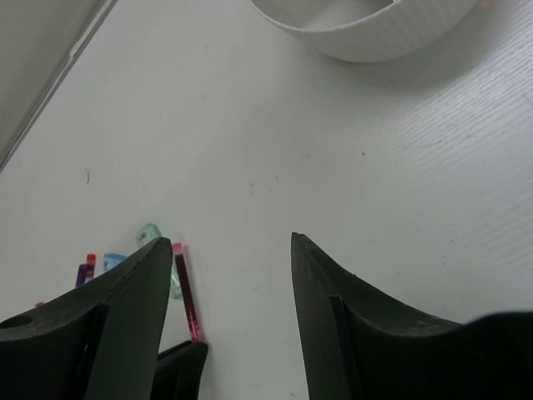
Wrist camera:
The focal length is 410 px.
The photo shows the pens at (184, 291), relative to the white divided container at (376, 15), on the left.
Vertical direction in the photo, the white divided container at (376, 15) to the pens at (184, 291): down.
the white divided container at (376, 15) is the destination; in depth from the camera, the pens at (184, 291) goes closer
